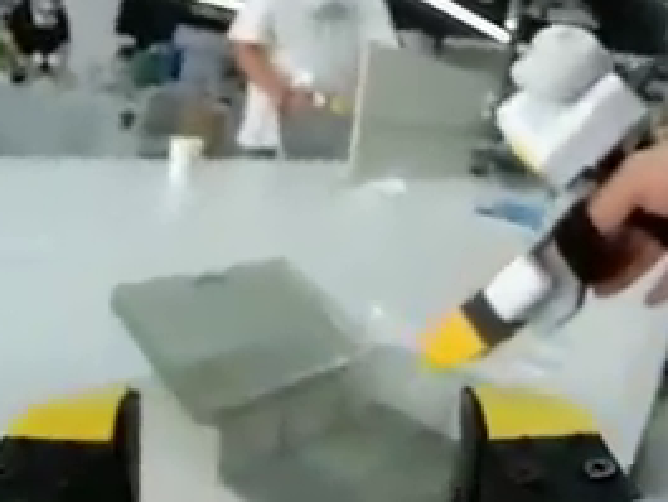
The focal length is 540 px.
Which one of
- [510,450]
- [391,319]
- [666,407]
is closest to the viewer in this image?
[510,450]

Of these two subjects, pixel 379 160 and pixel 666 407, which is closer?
pixel 666 407

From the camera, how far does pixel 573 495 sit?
0.235 ft

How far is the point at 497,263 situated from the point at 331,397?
1.811 feet

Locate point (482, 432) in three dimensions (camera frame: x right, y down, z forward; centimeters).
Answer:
(2.8, 3.5, 9.6)

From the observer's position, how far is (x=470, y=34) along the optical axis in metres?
5.025

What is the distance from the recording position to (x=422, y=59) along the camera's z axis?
4.708 ft

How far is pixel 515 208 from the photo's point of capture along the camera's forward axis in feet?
3.881

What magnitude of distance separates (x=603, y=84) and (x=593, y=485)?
0.713 feet

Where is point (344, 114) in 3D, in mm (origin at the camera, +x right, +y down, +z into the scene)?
(37, -464, 1800)

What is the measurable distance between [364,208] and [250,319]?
0.769 m

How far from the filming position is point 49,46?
3.615 meters

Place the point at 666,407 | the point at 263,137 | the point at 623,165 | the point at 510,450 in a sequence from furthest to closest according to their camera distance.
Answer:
the point at 263,137 → the point at 666,407 → the point at 623,165 → the point at 510,450

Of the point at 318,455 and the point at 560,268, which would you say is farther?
the point at 318,455

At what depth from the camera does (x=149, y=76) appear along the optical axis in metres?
3.549

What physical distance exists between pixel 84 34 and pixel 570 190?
18.926ft

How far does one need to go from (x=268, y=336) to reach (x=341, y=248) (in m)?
0.437

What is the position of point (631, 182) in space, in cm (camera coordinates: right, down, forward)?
(13.6, -2.6, 21.6)

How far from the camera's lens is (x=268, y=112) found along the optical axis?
1.745m

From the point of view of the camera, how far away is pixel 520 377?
0.461 metres

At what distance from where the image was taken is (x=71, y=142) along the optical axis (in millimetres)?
1160

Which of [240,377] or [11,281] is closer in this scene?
[240,377]

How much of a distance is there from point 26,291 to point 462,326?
39.9cm
